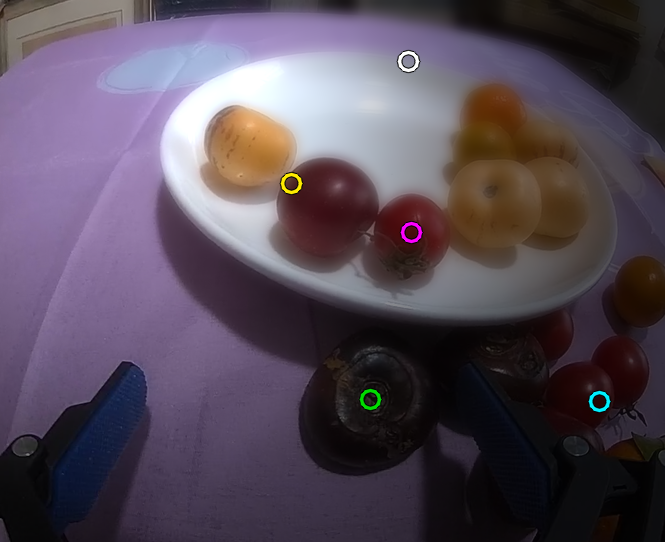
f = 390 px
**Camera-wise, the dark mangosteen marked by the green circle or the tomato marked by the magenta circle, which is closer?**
dark mangosteen

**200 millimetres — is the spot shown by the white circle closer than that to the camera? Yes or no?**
no

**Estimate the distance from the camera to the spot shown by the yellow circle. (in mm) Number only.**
148

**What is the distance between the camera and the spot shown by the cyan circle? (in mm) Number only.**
113

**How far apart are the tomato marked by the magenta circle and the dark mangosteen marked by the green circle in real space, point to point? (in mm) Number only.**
63

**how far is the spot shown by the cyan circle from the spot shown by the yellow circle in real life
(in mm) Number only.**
148

